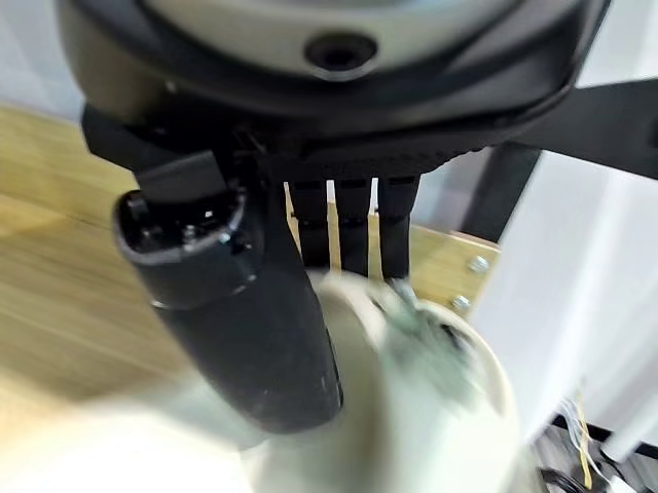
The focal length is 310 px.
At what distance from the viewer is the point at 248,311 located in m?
0.063

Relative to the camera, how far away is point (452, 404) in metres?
0.114

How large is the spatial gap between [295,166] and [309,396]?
0.064m

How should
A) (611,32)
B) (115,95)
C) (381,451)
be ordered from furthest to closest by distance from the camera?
(611,32), (381,451), (115,95)

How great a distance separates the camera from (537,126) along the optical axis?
0.411 feet

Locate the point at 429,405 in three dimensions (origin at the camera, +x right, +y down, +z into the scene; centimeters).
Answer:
(3.6, 5.4, 11.1)

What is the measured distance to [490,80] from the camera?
4.3cm

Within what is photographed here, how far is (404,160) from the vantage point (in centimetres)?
7.6

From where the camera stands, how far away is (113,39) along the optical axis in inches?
1.56

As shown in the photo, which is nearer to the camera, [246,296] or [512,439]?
[246,296]

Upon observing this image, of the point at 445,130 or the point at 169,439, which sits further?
the point at 169,439

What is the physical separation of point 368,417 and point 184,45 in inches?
4.54

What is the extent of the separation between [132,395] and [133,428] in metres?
0.020

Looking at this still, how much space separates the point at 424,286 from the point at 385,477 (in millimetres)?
143

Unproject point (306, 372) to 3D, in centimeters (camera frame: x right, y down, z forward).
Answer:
(-0.6, 3.1, 8.3)

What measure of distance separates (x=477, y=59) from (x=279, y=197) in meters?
0.045

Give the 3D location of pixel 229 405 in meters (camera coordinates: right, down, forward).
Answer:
(-0.027, 0.041, 0.085)

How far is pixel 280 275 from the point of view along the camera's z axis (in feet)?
0.215

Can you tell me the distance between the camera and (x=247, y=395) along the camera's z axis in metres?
0.081

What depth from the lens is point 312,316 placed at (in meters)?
0.077

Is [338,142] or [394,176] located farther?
[394,176]

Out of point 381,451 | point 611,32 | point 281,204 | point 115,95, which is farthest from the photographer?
point 611,32

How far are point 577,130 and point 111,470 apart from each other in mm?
200
